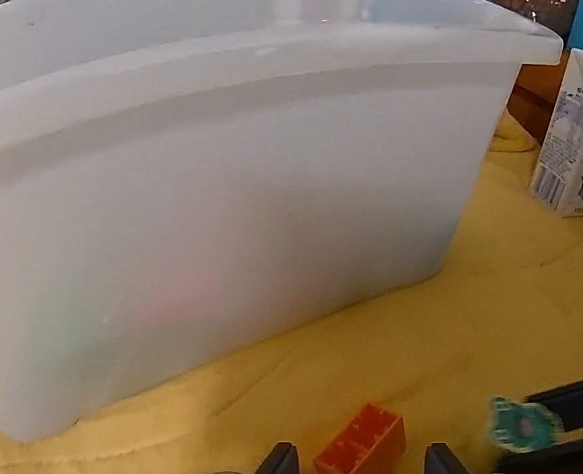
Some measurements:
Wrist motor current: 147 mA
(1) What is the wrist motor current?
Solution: The wrist motor current is 147 mA.
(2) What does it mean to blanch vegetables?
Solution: Boil briefly, then cool in ice water
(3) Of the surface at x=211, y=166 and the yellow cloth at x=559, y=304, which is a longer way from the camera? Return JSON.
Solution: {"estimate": "yellow cloth at x=559, y=304"}
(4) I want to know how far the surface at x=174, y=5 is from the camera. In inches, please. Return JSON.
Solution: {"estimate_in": 10.0}
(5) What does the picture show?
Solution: A large translucent white plastic bin stands on a yellow cloth-like surface, with a small orange-red block in front of it and dark gripper parts at the bottom edge.
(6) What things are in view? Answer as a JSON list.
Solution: ["translucent white bin", "orange-red block", "yellow cloth-like surface", "dark gripper parts", "blurry teal item", "carton with a barcode"]
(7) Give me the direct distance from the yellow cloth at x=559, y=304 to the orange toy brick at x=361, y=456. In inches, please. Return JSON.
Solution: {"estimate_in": 6.0}
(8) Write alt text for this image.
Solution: A small orange-red block lies by a gripper in front of a cloudy plastic bin.
